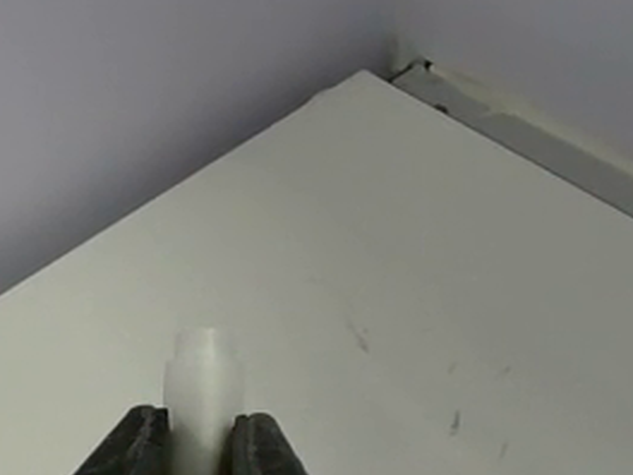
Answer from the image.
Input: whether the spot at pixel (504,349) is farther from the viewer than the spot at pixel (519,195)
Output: No.
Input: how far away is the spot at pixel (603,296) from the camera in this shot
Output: About 39.1cm.
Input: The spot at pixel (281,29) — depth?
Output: About 47.9cm.
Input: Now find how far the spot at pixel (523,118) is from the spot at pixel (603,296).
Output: About 14.2cm.
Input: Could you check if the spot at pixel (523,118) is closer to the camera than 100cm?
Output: Yes.
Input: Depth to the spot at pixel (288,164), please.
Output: About 45.7cm.
